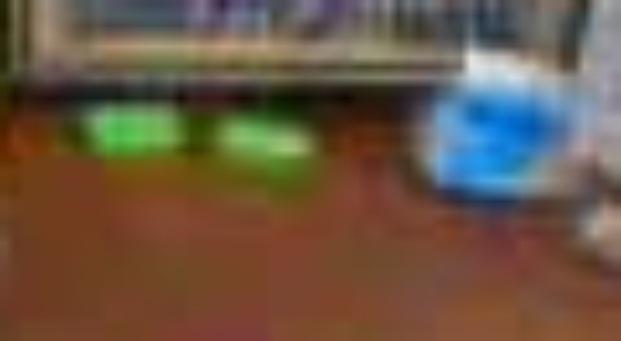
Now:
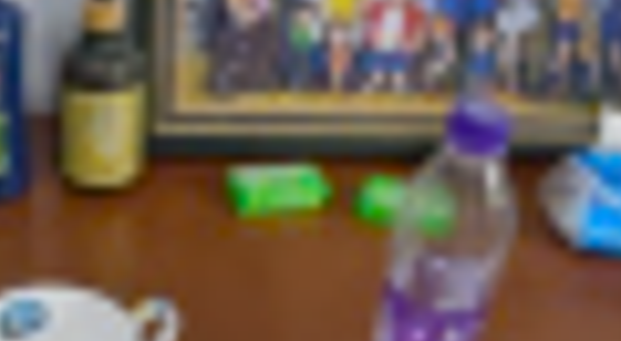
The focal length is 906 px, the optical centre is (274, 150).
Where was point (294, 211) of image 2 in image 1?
[150, 152]
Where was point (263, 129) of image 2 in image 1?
[124, 72]
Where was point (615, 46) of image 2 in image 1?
out of view
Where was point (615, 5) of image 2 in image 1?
out of view
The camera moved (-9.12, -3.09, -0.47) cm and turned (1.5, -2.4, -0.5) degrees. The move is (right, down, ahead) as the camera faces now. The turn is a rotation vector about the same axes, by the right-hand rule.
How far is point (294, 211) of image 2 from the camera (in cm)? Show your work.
Match in image 1: (150, 152)
Lens distortion: small
Without the rotation = (150, 152) rotated by (-1.5, 2.4, 0.5) degrees = (188, 175)
Shift in x = 188 - 294 = -106 px
Pixels from centre = 188 - 274 = -86 px
Depth = (focal length · move right - pixels from centre · move ahead) / shift = (906 · (-9.12) - (-86) · (-0.47)) / (-106) = (-8262.72 - 40.42) / (-106) = -8303.14 / (-106) = 78.3 cm
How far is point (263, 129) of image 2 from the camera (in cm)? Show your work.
Match in image 1: (124, 72)
Lens distortion: small
Without the rotation = (124, 72) rotated by (-1.5, 2.4, 0.5) degrees = (164, 95)
Shift in x = 164 - 263 = -99 px
Pixels from centre = 164 - 274 = -110 px
Depth = (focal length · move right - pixels from centre · move ahead) / shift = (906 · (-9.12) - (-110) · (-0.47)) / (-99) = (-8262.72 - 51.7) / (-99) = -8314.42 / (-99) = 84.0 cm
